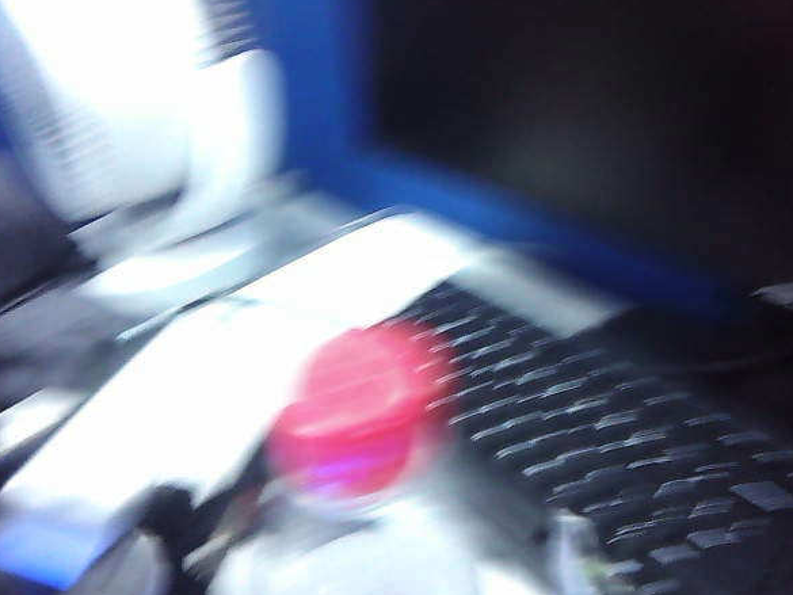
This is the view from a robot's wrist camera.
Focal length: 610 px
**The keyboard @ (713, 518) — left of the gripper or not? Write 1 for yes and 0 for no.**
0

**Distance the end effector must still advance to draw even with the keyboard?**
Around 14.7 centimeters

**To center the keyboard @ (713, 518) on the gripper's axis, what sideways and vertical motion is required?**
15.6 centimeters right / 17.5 centimeters down

